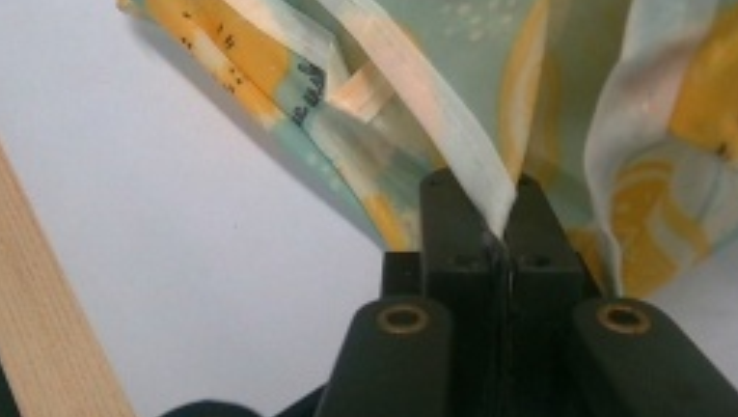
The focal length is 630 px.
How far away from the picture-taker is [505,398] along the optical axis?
3.09 inches

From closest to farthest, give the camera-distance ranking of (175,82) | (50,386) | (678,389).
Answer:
(678,389) < (50,386) < (175,82)

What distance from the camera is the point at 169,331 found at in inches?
5.65

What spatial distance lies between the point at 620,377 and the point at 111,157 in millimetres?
142

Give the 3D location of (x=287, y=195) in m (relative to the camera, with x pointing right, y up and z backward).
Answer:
(-0.018, 0.003, -0.143)

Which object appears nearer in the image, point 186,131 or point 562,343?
point 562,343

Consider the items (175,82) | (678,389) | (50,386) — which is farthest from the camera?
(175,82)

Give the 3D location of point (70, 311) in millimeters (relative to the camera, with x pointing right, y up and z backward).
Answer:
(-67, -23, -150)

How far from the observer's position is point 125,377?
0.142 metres

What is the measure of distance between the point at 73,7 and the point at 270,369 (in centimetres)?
12.4

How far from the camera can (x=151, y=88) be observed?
17.0cm

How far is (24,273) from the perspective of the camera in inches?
6.17

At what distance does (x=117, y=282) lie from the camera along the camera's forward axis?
0.151 metres

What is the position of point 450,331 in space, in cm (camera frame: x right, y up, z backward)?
(0.9, -1.3, -6.9)

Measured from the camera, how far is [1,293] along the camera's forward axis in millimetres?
157

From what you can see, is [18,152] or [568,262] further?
[18,152]

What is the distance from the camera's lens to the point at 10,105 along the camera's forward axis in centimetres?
17.9

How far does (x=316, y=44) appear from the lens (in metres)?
0.123

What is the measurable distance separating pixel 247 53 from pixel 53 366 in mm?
81

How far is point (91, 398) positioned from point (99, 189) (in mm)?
50

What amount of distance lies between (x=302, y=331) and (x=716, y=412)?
93mm

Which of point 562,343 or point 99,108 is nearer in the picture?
point 562,343

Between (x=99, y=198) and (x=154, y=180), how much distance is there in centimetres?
1.4
